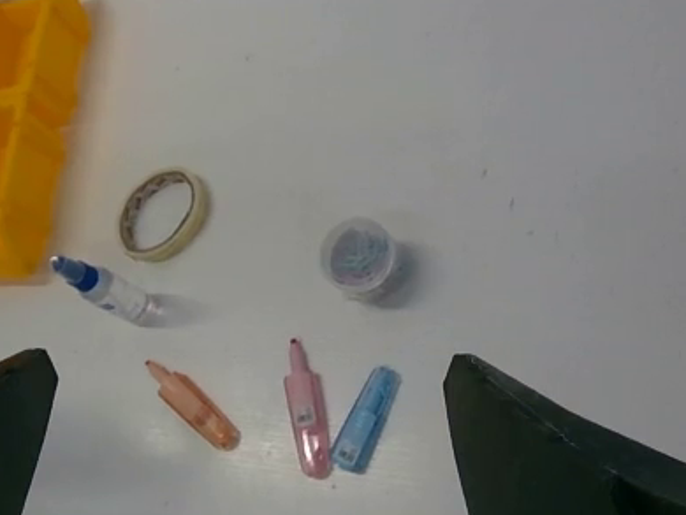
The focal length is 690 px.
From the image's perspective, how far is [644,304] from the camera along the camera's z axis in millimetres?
521

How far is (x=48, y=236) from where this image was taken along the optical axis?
0.695 metres

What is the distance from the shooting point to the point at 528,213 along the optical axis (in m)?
0.568

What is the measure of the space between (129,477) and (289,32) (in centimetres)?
45.6

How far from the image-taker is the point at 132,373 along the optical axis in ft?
2.009

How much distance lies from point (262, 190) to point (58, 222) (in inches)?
9.07

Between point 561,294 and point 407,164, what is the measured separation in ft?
0.563

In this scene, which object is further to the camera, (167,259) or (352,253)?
(167,259)

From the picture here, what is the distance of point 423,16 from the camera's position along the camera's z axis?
66.5 cm

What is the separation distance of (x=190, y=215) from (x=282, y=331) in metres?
0.147

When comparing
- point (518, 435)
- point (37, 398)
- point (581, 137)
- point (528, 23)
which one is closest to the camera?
point (518, 435)

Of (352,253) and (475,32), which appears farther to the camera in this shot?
(475,32)

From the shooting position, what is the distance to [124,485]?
576mm

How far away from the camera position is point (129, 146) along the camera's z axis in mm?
708

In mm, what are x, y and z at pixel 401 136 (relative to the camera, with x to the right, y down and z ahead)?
(51, -107, 624)

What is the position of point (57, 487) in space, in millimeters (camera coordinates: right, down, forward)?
(-257, 208, 592)

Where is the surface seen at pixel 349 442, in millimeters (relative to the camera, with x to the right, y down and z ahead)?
(4, 142, 528)

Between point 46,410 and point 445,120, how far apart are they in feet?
1.719

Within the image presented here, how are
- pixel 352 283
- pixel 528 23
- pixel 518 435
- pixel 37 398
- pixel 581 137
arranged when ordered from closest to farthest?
pixel 518 435, pixel 37 398, pixel 352 283, pixel 581 137, pixel 528 23

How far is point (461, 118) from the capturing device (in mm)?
615

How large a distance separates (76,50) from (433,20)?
39.7 centimetres

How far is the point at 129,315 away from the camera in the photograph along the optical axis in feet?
1.996

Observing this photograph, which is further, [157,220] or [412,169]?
[157,220]
